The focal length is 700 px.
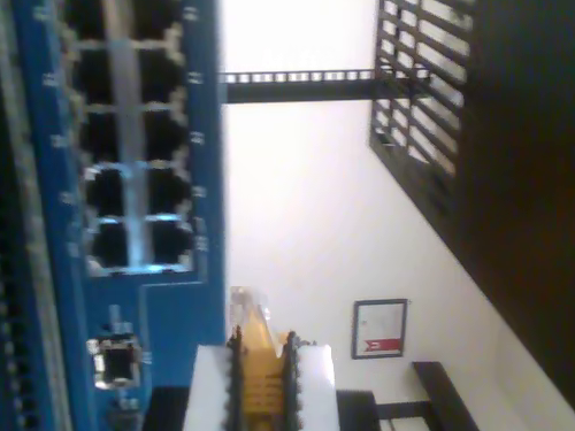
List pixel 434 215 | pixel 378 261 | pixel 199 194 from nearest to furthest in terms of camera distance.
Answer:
1. pixel 199 194
2. pixel 434 215
3. pixel 378 261

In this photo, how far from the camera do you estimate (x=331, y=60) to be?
2862mm

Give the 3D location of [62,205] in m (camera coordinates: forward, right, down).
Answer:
(0.166, -0.053, -0.002)

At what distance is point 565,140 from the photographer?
11.91 inches

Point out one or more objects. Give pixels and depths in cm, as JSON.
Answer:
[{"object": "blue switch", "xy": [171, 109], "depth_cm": 16.1}, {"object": "empty port", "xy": [173, 240], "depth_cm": 17.6}]

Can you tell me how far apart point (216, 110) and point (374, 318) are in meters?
4.708

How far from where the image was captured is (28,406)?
178 millimetres

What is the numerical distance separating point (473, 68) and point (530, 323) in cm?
14.4

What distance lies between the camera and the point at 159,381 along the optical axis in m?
0.192

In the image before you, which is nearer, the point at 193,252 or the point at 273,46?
the point at 193,252

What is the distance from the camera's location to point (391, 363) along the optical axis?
4957 mm

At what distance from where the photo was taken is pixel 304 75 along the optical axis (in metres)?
0.944

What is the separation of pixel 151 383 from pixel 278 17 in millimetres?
2734

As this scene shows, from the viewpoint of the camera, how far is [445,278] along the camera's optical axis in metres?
4.626

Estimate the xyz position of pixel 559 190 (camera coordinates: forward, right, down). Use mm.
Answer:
(309, 118, -11)

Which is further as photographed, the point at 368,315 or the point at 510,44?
the point at 368,315

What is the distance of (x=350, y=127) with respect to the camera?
141.44 inches

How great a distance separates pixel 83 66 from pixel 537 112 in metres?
0.233
